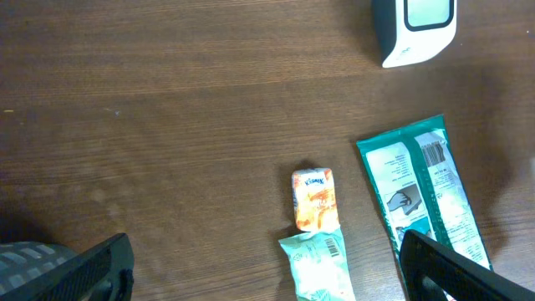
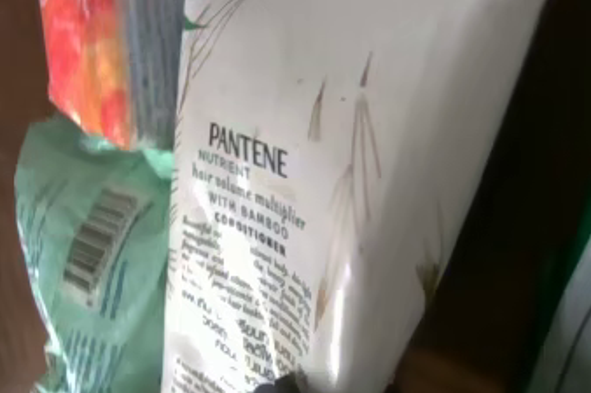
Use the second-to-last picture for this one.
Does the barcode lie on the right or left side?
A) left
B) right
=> B) right
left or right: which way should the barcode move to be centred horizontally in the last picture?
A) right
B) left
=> A) right
